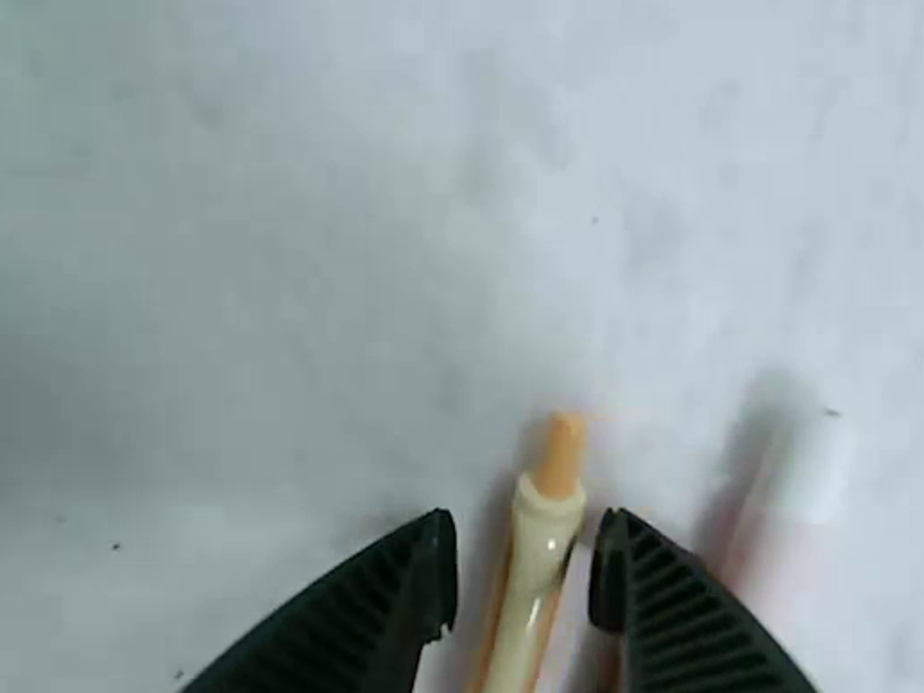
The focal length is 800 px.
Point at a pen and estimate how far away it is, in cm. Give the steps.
Pixel: (548, 500)
Edge pixels: (488, 628), (545, 642)
Apparent size = sqrt((545 - 488)^2 + (642 - 628)^2) = 59 px
Actual size ≈ 1.0 cm
Distance = focal length * actual size / apparent size = 800 * 1.0 / 59 = 13.6 cm
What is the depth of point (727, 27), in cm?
11.4
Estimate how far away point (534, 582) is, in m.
0.132
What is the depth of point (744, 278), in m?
0.124
